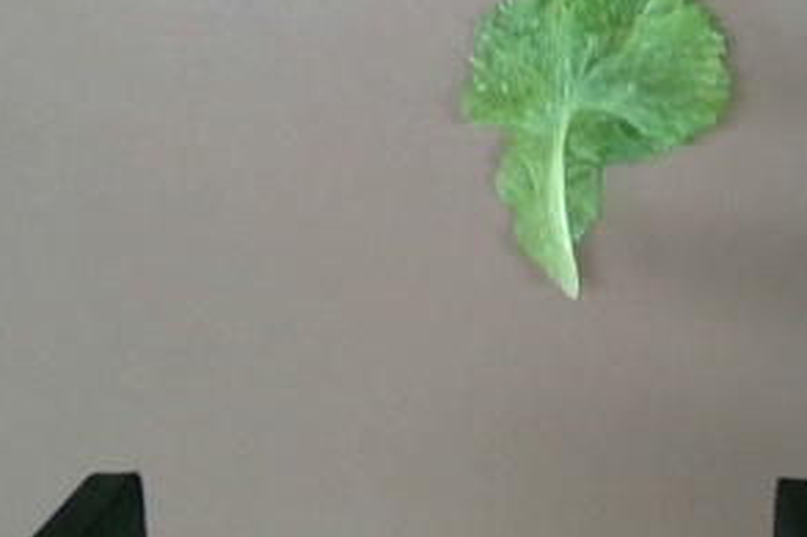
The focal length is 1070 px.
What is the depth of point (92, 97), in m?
0.57
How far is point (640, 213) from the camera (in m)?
0.56
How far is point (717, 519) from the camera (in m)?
0.58
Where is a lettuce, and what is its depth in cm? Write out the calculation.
Pixel: (601, 70)
Edge pixels: (478, 22), (648, 158)
Size in the image = √((648 - 478)² + (158 - 22)²) = 218 px
Real size ≈ 11.2 cm
Depth = focal length × real size / size in the image = 1070 × 11.2 / 218 = 55.0 cm
